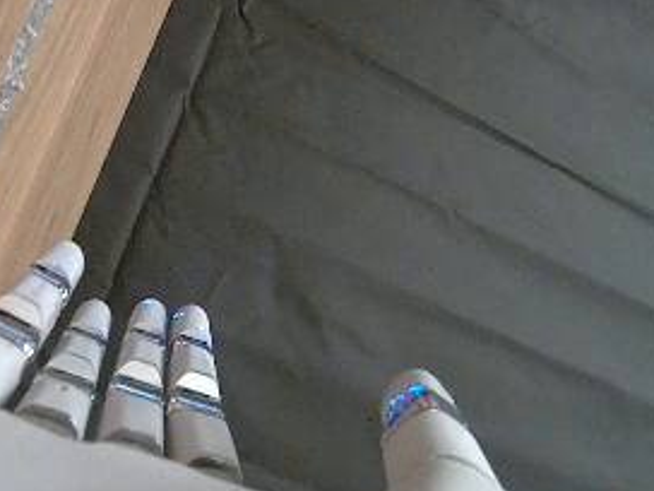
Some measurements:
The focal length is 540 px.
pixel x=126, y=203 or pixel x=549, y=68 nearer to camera Pixel x=126, y=203.
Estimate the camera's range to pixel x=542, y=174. 0.612 m.
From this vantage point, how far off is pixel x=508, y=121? 0.606 m.
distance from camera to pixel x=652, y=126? 0.651 m.
